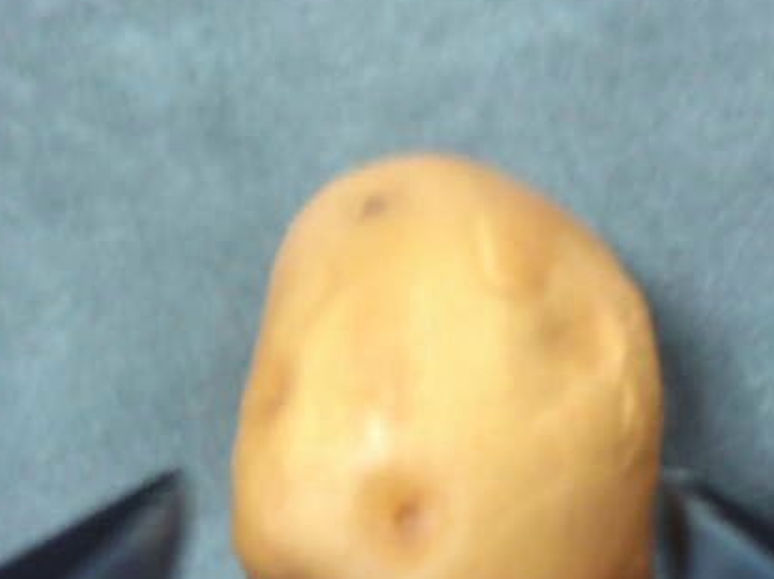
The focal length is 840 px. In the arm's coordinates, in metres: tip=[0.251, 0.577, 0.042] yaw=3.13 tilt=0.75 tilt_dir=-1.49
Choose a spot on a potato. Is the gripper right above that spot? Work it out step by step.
Potato: at (453, 445)
Spot straight below the gripper: (438, 490)
Gap right in the picture ≈ 0.004 m
Gap up in the picture ≈ -0.003 m
Picture right, in the arm's axes = (cos(yaw), sin(yaw)) = (cos(3.13), sin(3.13)) = (-1.000, 0.012)
Picture up, in the arm's axes = (-sin(yaw), cos(yaw)) = (-0.012, -1.000)
Move = gap right × picture right + gap up × picture up = 0.004 × (-1.000, 0.012) + (-0.003) × (-0.012, -1.000) = (-0.004, 0.003) m
Goal = tip + move = (0.251, 0.577) + (-0.004, 0.003) = (0.247, 0.580) m
Distance to move = √((-0.004)² + 0.003²) = 0.005 m
Lined up (within 0.02 m)? 0.005 < 0.02, so yes
